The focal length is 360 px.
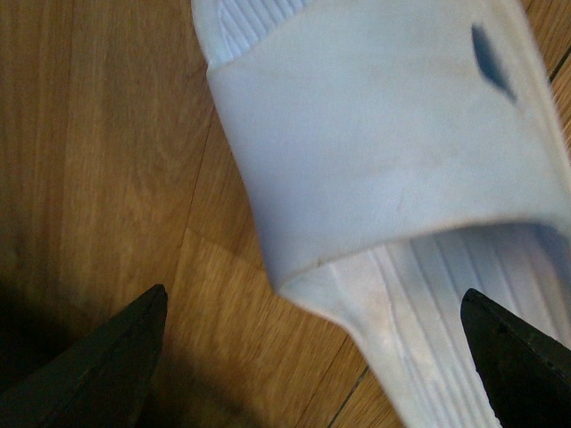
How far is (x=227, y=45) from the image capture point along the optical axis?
0.446ft

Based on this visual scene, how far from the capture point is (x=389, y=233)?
0.083 m

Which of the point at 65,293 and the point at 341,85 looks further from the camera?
the point at 65,293

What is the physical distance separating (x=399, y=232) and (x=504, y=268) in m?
0.064

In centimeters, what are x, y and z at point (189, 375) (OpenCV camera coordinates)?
(-6.4, 10.4, 23.4)

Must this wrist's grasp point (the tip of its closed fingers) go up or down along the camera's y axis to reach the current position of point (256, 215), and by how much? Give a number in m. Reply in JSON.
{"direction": "up", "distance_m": 0.023}

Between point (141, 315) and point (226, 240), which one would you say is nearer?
point (141, 315)

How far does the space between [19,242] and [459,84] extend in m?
0.327

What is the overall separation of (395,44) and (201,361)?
0.208m

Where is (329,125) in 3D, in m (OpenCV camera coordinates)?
(0.011, -0.024, 0.092)

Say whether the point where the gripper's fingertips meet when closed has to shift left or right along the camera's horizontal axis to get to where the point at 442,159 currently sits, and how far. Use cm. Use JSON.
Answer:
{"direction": "right", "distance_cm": 2.9}

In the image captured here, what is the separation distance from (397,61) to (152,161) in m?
0.149

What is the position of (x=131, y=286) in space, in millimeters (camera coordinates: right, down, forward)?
(-102, 46, 235)

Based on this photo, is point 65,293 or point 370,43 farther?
point 65,293

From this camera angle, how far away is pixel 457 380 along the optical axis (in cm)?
13.6

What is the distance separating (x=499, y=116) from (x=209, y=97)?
126mm

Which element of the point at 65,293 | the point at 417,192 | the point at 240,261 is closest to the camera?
the point at 417,192

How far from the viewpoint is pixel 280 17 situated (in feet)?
0.416

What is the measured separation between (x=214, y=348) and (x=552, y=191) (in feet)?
0.623

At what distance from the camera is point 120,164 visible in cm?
20.8

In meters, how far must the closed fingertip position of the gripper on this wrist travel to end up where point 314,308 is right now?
0.034

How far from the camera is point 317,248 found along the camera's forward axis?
9.1 cm

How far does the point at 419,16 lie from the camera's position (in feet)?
0.295

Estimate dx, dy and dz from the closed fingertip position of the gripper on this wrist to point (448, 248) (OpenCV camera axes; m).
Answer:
(0.051, -0.012, 0.027)

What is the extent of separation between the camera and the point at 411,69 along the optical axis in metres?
0.088

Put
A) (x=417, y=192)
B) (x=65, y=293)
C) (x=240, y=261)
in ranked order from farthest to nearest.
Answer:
1. (x=65, y=293)
2. (x=240, y=261)
3. (x=417, y=192)

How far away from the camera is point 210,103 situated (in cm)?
17.0
